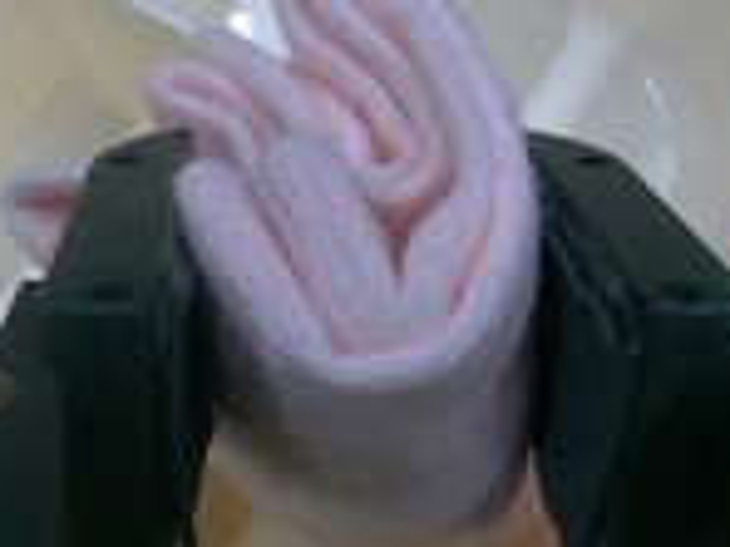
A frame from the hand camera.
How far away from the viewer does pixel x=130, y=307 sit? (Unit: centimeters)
7.5
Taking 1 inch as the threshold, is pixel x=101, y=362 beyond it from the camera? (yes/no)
yes
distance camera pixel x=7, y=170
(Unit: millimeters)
193
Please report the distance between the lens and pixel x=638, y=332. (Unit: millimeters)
78
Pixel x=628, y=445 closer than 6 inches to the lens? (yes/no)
yes
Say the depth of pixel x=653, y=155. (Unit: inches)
7.7
